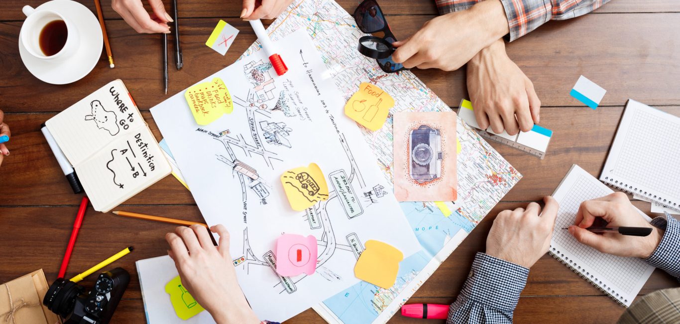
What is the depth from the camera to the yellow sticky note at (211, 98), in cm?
90.3
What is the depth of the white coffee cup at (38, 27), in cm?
83.2
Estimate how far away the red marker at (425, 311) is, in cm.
87.6
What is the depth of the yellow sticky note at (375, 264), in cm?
87.9
